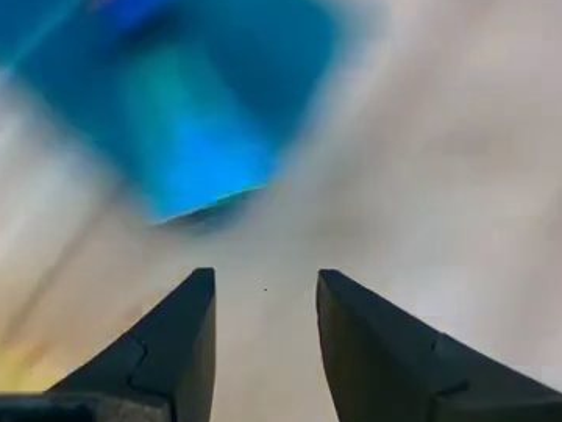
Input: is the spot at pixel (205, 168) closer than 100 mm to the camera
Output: no
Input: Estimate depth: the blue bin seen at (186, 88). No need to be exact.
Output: about 273 mm
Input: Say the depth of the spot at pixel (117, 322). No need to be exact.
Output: about 250 mm
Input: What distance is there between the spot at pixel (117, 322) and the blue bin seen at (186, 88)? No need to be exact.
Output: about 130 mm
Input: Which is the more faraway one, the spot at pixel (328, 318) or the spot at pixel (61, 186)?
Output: the spot at pixel (61, 186)
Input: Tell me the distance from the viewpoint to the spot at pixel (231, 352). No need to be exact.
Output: about 248 mm
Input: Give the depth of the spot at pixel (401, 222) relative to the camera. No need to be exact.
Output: about 262 mm
